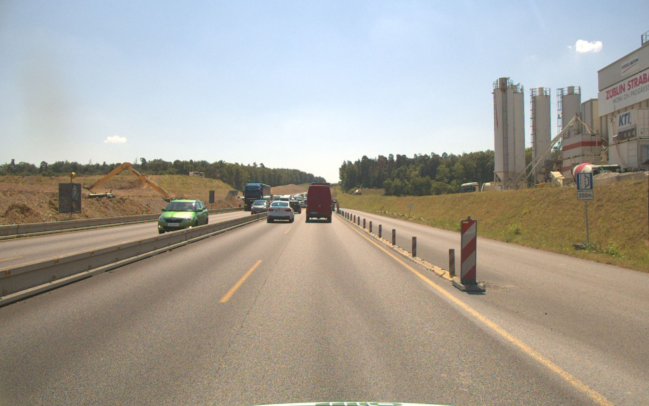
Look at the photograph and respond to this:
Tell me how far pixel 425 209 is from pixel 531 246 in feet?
133

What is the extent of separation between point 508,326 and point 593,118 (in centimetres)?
7489

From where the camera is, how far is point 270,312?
763cm

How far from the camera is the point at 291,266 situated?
512 inches

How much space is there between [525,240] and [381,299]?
1620cm

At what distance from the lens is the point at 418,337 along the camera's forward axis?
6319 millimetres

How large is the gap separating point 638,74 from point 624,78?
129 inches

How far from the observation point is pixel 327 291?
9472mm

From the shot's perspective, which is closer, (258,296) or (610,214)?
(258,296)

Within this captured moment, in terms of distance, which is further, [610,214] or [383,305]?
[610,214]

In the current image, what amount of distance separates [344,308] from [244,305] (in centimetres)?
150

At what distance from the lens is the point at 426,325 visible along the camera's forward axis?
692cm

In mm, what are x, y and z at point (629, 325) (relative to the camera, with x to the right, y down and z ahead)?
(3847, 1539, 7001)

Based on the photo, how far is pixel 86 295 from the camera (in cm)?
883

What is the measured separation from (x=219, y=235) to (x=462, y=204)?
1194 inches

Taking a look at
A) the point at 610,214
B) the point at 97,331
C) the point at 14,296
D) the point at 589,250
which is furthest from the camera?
the point at 610,214

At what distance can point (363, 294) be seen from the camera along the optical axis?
357 inches

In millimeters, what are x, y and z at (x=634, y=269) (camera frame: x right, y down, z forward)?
(7577, 1656, 13555)

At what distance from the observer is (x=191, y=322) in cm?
690

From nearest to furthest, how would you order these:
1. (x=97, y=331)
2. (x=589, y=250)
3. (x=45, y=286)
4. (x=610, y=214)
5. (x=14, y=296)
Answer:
(x=97, y=331) → (x=14, y=296) → (x=45, y=286) → (x=589, y=250) → (x=610, y=214)

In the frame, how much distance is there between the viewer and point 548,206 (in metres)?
31.4

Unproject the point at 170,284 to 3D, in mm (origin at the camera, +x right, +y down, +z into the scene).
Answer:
(-2945, 1486, 10100)

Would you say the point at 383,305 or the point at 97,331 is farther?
the point at 383,305
